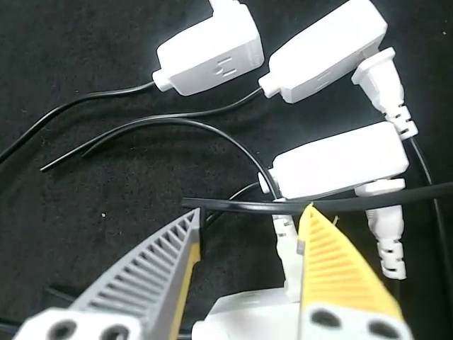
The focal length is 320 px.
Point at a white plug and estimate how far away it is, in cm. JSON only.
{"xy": [217, 49], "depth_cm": 14.5}
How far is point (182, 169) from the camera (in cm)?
16.5
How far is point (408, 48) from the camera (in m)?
0.156
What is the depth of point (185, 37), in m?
0.148
